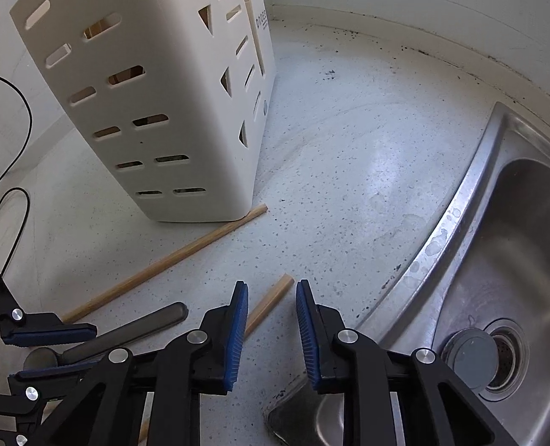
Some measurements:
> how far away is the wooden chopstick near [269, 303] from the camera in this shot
12.9 cm
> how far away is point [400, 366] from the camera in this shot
6.8 cm
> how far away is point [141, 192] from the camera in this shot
14.2 cm
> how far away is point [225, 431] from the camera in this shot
9.6 cm
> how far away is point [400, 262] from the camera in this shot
13.2 cm
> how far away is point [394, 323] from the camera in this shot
11.1 cm
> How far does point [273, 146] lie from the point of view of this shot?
19.6 cm
